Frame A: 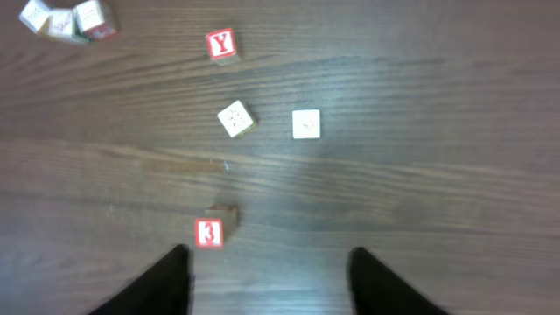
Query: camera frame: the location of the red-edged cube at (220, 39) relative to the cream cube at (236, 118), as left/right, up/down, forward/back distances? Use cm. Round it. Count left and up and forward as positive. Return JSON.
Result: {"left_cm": 2, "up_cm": 9, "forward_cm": 0}
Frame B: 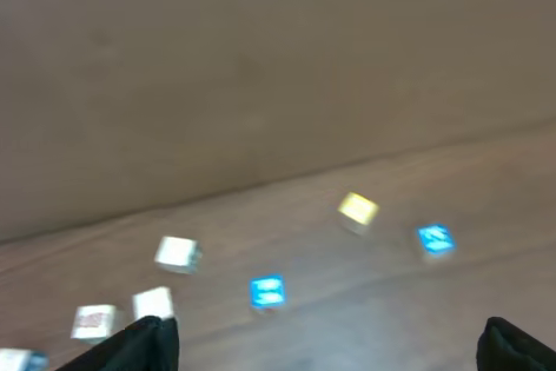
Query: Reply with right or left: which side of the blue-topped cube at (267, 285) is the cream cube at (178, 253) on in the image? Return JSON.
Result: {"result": "left"}
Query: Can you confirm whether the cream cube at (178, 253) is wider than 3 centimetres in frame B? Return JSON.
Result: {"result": true}
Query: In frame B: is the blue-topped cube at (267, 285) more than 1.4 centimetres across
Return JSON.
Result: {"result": true}
